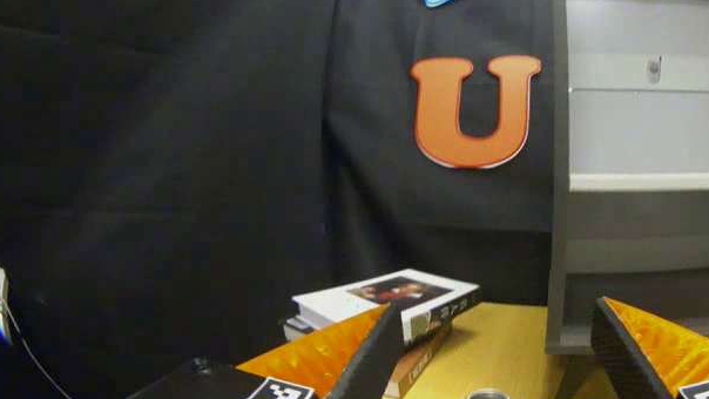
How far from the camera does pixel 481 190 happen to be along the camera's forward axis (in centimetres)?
74.3

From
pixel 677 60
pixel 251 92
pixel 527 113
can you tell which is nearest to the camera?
pixel 677 60

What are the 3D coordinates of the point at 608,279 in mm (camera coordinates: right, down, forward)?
(363, 156, 461)

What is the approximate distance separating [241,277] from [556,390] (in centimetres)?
67.6

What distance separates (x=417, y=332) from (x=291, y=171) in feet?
1.80

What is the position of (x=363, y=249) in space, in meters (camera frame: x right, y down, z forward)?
(0.017, 0.138, 0.929)

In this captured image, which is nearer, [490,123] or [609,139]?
[609,139]

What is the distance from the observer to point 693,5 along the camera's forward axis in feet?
1.18

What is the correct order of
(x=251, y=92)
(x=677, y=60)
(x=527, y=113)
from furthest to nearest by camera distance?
(x=251, y=92) > (x=527, y=113) > (x=677, y=60)

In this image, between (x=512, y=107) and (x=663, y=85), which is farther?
(x=512, y=107)

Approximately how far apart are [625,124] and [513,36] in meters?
0.39

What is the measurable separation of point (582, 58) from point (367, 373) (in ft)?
1.98

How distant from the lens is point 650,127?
0.44m

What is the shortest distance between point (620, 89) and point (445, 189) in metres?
0.43

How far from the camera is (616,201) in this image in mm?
472

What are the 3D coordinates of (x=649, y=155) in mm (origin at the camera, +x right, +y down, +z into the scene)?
(452, -66, 447)

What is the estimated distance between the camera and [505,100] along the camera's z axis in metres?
0.71

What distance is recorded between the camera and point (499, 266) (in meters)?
0.74

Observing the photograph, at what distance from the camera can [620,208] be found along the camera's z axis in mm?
471

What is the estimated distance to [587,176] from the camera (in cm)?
28.6

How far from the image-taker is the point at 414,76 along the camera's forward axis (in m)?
0.83

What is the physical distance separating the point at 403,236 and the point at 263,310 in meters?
0.40

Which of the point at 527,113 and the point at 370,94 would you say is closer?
the point at 527,113
